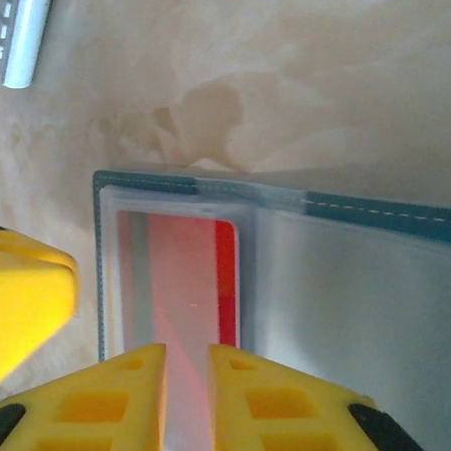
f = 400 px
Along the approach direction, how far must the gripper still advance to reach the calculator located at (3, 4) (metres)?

The calculator located at (3, 4) is 0.137 m ahead.

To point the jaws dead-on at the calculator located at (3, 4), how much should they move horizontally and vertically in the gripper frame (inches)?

Move 3.3 in left and 3.2 in up.

